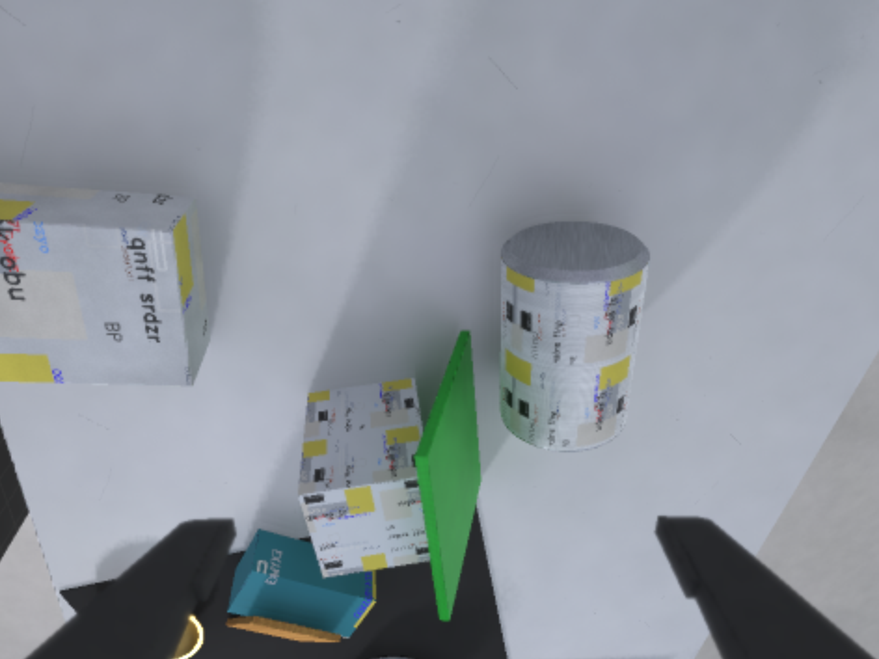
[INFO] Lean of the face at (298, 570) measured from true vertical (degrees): 1
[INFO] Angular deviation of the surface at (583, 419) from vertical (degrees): 90
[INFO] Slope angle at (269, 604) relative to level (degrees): 0
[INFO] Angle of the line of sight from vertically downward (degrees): 30
